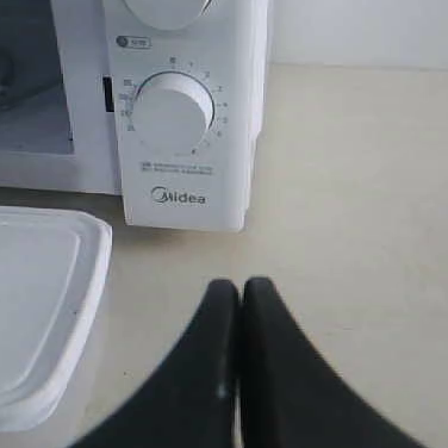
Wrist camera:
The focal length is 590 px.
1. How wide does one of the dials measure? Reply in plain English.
It measures about 46 mm.
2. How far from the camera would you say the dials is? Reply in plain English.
I'd estimate 325 mm.
